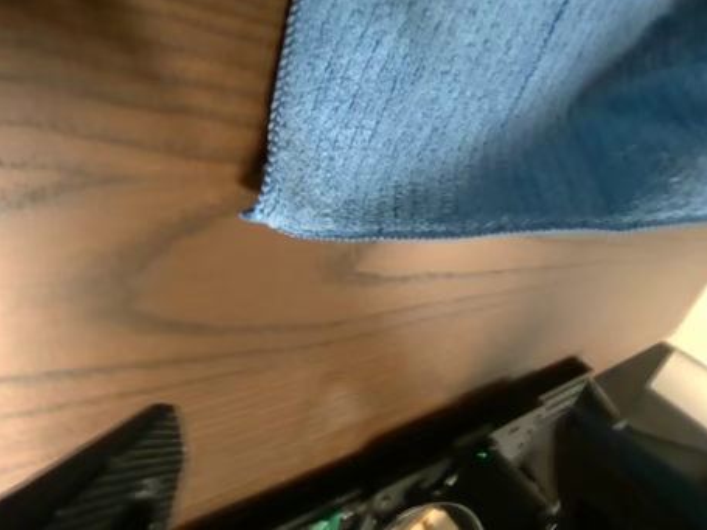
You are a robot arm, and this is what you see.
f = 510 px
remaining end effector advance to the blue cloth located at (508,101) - 6.1 in
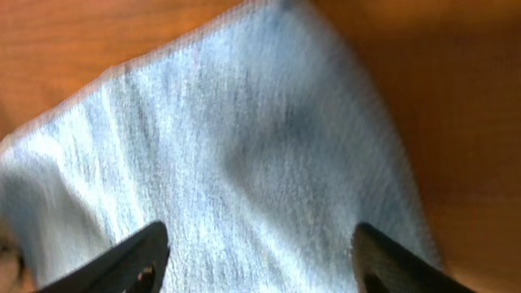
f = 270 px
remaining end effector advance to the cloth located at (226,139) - 1.5 in
